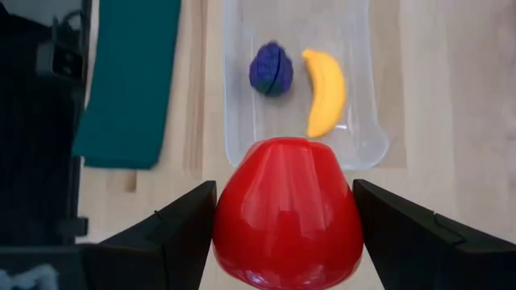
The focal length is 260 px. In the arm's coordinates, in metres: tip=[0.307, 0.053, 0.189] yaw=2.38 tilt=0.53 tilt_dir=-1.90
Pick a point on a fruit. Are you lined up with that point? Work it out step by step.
Fruit: at (287, 211)
Spot straight below the gripper: (284, 190)
Error right in the picture ≈ 0.006 m
Error up in the picture ≈ -0.004 m
Picture right, in the arm's axes = (cos(yaw), sin(yaw)) = (cos(2.38), sin(2.38)) = (-0.724, 0.690)
Picture up, in the arm's axes = (-sin(yaw), cos(yaw)) = (-0.690, -0.724)
Move = error right × picture right + error up × picture up = 0.006 × (-0.724, 0.690) + (-0.004) × (-0.690, -0.724) = (-0.002, 0.007) m
New position = tip + move = (0.307, 0.053) + (-0.002, 0.007) = (0.305, 0.060) m
Length of the move = √((-0.002)² + 0.007²) = 0.007 m
Lined up (within 0.02 m)? 0.007 < 0.02, so yes
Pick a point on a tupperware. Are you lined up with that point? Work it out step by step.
Tupperware: at (234, 128)
Spot straight below the gripper: (284, 190)
Error right in the picture ≈ -0.089 m
Error up in the picture ≈ 0.064 m
Picture right, in the arm's axes = (cos(yaw), sin(yaw)) = (cos(2.38), sin(2.38)) = (-0.724, 0.690)
Picture up, in the arm's axes = (-sin(yaw), cos(yaw)) = (-0.690, -0.724)
Move = error right × picture right + error up × picture up = -0.089 × (-0.724, 0.690) + 0.064 × (-0.690, -0.724) = (0.020, -0.108) m
New position = tip + move = (0.307, 0.053) + (0.020, -0.108) = (0.327, -0.055) m
Length of the move = √(0.020² + (-0.108)²) = 0.110 m
Lined up (within 0.02 m)? 0.110 ≥ 0.02, so no
